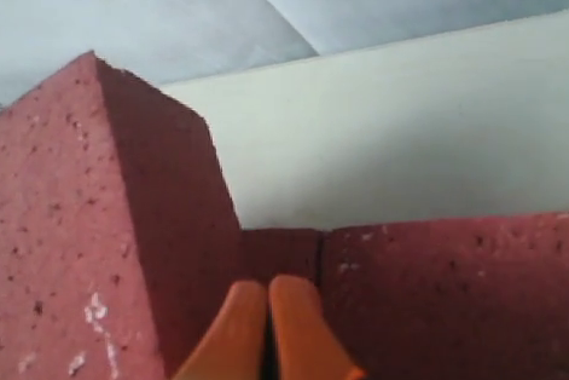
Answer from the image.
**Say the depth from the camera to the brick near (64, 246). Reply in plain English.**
The brick near (64, 246) sits about 12.9 cm away.

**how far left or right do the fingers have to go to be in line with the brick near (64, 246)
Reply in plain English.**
4.4 cm left to line up with the brick near (64, 246).

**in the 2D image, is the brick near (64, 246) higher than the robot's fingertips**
Yes.

